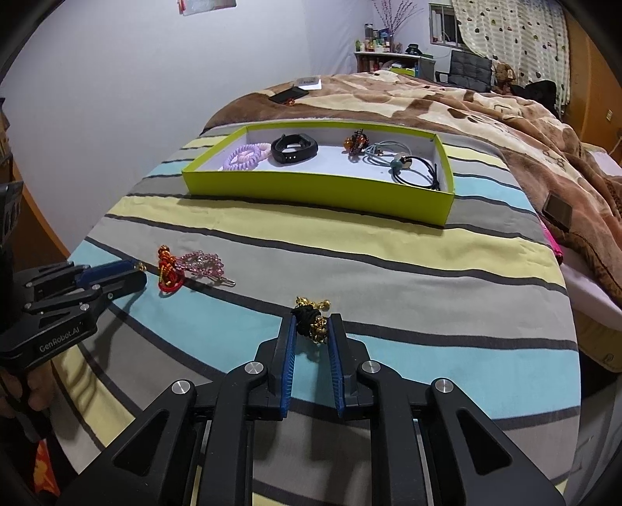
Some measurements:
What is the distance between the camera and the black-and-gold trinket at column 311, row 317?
Its depth is about 12.1 cm.
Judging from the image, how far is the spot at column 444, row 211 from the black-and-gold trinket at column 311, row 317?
roughly 13.3 cm
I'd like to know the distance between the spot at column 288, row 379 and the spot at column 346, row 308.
Estimated: 7.5 cm.
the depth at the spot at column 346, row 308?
I'd say 14.2 cm.
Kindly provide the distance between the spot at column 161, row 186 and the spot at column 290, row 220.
23.9 cm or so.
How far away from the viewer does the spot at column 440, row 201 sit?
Roughly 16.1 cm from the viewpoint.
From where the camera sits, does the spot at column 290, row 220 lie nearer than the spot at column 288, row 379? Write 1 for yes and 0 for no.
0
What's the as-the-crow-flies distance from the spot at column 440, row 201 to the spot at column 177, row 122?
It's about 159.8 cm.
